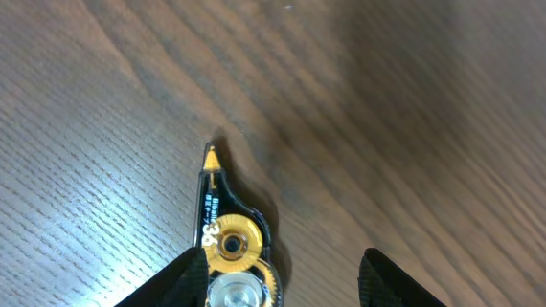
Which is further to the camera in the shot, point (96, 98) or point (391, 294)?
point (96, 98)

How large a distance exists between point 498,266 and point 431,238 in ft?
0.164

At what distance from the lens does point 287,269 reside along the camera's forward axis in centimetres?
16.7

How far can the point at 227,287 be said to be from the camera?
0.495ft

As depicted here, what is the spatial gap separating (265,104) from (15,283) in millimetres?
148

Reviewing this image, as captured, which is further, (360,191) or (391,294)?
(360,191)

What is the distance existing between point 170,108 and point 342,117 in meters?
0.089

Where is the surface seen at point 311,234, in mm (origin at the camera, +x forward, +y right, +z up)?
(168, 21, -44)

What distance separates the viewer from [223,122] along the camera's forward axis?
6.26 inches

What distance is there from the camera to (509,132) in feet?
0.592

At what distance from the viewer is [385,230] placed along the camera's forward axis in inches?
6.83

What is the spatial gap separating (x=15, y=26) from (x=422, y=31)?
20.3cm

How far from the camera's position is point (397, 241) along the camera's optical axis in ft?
0.573

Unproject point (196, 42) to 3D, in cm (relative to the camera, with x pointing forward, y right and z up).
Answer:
(15.5, -3.8, 5.5)

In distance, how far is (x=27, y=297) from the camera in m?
0.151

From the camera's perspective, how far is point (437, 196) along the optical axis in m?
0.176

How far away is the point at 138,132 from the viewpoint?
0.505 ft

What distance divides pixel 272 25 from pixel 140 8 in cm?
6.5

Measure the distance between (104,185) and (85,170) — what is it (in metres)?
0.011

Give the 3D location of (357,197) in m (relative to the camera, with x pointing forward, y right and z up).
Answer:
(0.170, 0.047, -0.024)

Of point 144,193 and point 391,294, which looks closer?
point 391,294
